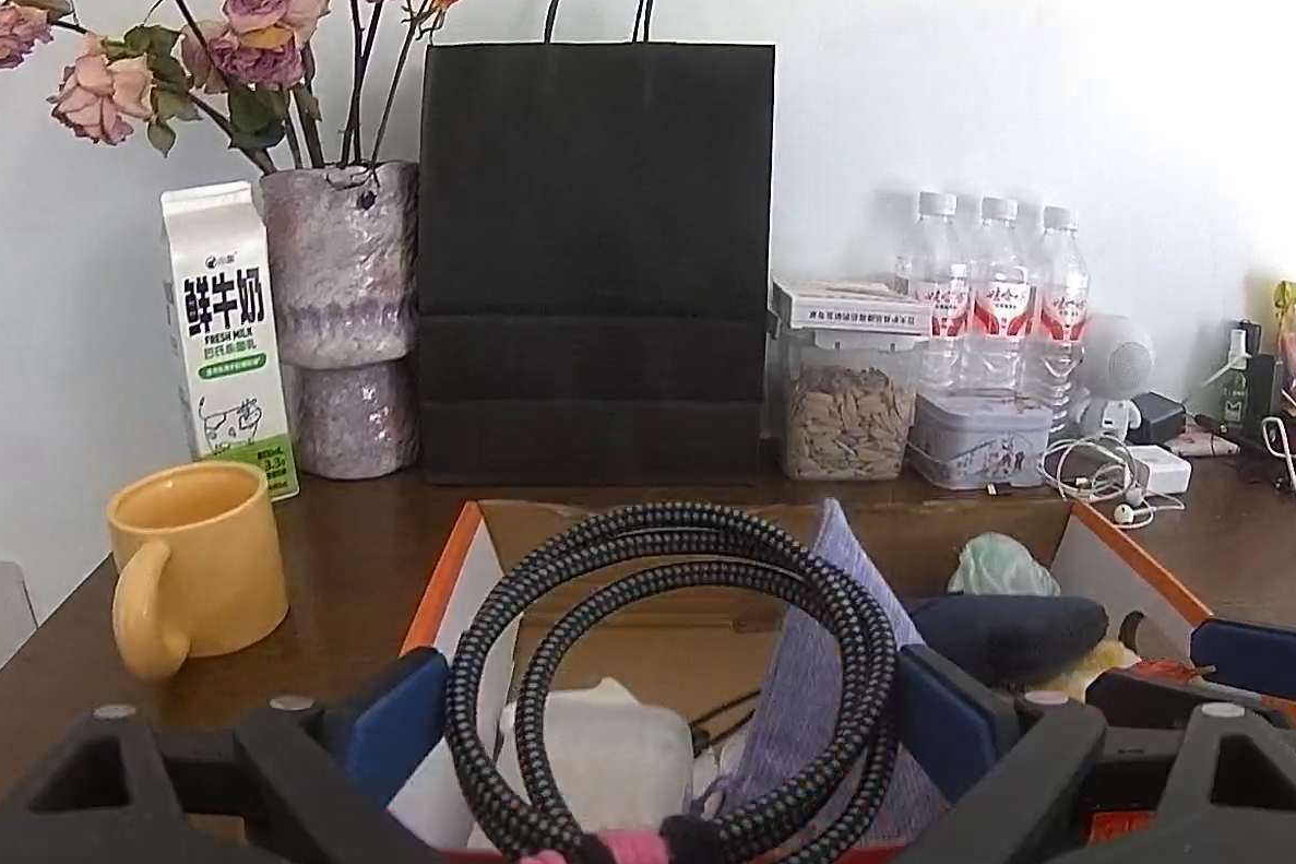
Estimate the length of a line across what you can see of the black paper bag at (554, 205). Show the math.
Real size ≈ 24.6 cm
Opposite edges: (421, 201), (768, 213)
Apparent size = √((768 − 421)² + (213 − 201)²) = 347 px
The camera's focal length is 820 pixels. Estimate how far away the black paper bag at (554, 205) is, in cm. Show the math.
Depth = focal length × real size / apparent size = 820 × 24.6 / 347 = 58.1 cm
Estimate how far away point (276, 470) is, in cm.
55.1
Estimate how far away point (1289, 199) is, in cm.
68.8
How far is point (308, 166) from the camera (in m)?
0.515
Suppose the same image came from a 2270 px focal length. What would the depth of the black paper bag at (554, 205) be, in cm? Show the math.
Depth = focal length × real size / apparent size = 2270 × 24.6 / 347 = 160.9 cm
